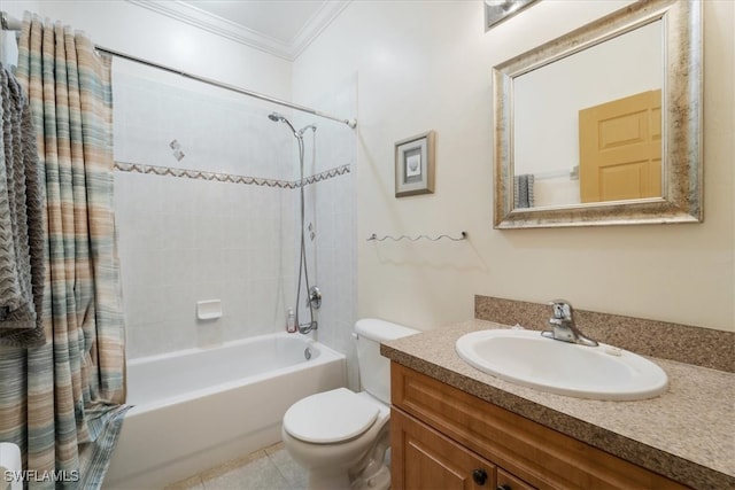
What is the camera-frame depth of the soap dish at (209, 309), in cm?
227.9
